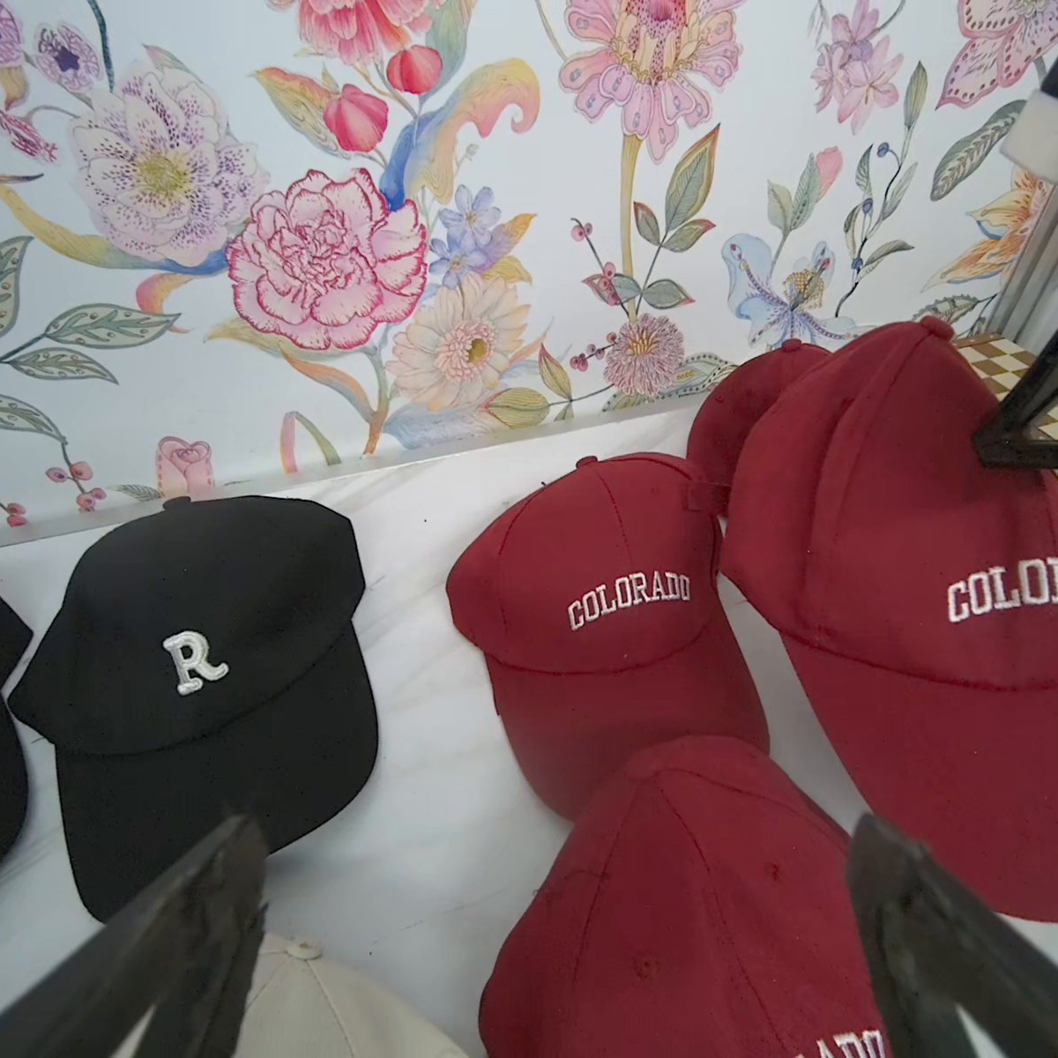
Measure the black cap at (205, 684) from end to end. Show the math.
Real size ≈ 17.9 cm
Edge pixels: (144, 518), (255, 819)
Apparent size = √((255 − 144)² + (819 − 518)²) = 321 px
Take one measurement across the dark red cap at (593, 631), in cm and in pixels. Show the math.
Real size ≈ 15.5 cm
Edge pixels: (488, 669), (716, 589)
Apparent size = √((716 − 488)² + (669 − 589)²) = 242 px
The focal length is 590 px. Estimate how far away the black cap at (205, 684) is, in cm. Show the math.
Depth = focal length × real size / apparent size = 590 × 17.9 / 321 = 32.9 cm
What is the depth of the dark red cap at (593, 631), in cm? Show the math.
Depth = focal length × real size / apparent size = 590 × 15.5 / 242 = 37.8 cm
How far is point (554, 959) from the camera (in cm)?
21.8
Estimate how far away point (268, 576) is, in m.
0.35
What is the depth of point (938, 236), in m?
0.64
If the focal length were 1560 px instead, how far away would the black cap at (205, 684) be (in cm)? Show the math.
Depth = focal length × real size / apparent size = 1560 × 17.9 / 321 = 87.0 cm
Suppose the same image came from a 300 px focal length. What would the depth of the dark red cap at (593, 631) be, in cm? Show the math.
Depth = focal length × real size / apparent size = 300 × 15.5 / 242 = 19.2 cm
